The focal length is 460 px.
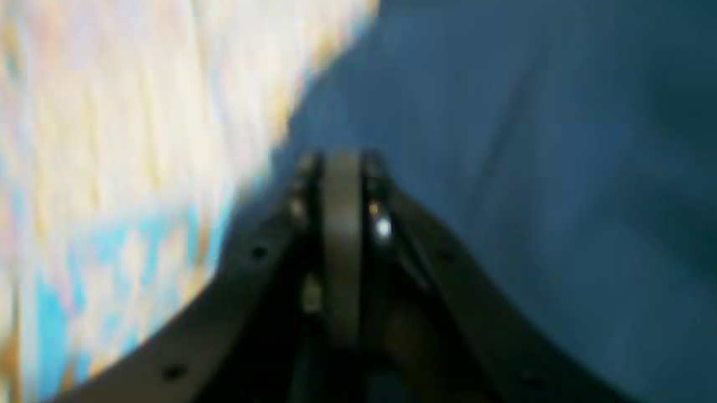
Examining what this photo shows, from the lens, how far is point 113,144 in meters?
0.22

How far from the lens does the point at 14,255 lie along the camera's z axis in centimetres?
19.9

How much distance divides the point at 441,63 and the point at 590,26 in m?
0.07

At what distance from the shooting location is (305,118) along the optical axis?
20.7cm

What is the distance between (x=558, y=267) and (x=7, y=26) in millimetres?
327

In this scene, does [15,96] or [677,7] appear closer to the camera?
[677,7]

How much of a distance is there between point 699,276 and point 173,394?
0.563ft

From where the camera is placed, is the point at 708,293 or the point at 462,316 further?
the point at 708,293

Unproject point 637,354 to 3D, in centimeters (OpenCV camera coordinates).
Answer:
(9.0, 5.0, 14.8)

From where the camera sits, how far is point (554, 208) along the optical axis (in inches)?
6.85

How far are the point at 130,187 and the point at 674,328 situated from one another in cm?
21.9

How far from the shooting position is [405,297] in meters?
0.09

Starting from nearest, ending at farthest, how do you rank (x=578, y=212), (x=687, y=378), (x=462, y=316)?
(x=462, y=316) → (x=687, y=378) → (x=578, y=212)

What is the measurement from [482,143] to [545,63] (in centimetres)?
4.9

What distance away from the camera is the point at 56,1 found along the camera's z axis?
273 millimetres

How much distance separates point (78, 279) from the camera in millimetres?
189

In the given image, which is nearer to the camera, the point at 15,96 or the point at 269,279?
the point at 269,279

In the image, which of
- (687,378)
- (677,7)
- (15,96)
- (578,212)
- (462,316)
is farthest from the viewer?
(15,96)

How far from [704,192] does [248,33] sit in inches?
8.38

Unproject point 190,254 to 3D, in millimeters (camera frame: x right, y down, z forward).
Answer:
(-69, 22, 187)

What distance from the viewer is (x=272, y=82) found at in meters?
0.22

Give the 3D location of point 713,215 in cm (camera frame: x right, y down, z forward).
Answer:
(12.6, 0.5, 16.5)

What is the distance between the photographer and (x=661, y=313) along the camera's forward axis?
0.502ft
